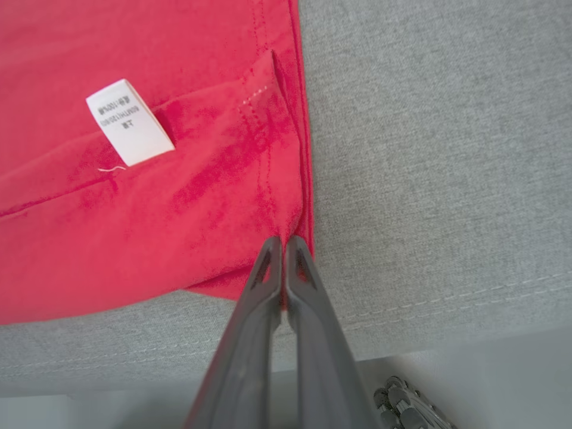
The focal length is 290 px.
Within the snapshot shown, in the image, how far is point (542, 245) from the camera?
0.111 metres

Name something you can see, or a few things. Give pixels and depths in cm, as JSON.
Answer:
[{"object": "garment", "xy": [92, 209], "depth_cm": 14.1}, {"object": "white care label", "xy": [128, 123], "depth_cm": 12.0}]

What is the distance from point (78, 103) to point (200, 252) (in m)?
0.096

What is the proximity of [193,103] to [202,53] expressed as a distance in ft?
0.081

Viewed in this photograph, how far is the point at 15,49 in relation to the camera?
0.148m

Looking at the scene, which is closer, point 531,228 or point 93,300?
point 531,228

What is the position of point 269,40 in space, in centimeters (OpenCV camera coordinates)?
(-0.7, -7.5, 12.6)

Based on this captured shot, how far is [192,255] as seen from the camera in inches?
5.12

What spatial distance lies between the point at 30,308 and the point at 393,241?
0.188 meters

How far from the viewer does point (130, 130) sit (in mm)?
123

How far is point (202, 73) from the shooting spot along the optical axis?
13.1cm

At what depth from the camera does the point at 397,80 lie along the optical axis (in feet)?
0.383

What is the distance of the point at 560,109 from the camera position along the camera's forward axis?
0.343 feet

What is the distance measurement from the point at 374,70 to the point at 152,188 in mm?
109

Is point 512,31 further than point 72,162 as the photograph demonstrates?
No

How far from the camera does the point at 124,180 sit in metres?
0.137

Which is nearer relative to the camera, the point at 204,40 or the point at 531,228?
the point at 531,228

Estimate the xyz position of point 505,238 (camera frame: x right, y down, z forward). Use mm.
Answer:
(87, 10, 113)
